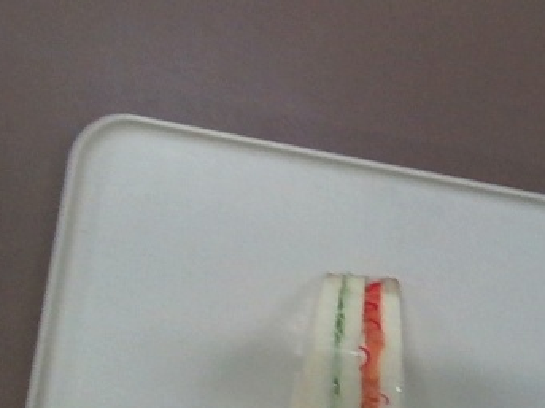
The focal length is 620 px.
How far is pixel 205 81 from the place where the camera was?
0.395 metres

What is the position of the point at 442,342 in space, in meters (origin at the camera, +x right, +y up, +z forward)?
(0.109, -0.088, 0.382)

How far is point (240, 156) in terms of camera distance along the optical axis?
0.390 m

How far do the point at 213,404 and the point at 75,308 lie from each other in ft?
0.344

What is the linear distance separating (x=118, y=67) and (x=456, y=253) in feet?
0.796

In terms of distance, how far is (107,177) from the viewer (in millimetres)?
393

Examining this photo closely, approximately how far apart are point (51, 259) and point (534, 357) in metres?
0.313

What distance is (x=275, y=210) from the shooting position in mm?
389

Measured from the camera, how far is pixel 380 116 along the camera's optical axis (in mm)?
390

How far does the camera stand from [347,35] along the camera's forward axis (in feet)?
1.286

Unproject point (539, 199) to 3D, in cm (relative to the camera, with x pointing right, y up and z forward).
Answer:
(17.1, 0.3, 38.2)

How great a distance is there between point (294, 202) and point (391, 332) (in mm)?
100

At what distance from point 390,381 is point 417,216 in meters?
0.104

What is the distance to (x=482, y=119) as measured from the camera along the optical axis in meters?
0.387

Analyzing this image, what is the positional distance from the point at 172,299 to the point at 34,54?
17.4 cm

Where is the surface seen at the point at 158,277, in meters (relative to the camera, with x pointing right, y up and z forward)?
(-0.071, -0.046, 0.391)

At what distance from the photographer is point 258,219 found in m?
0.389

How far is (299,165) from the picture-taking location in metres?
0.389
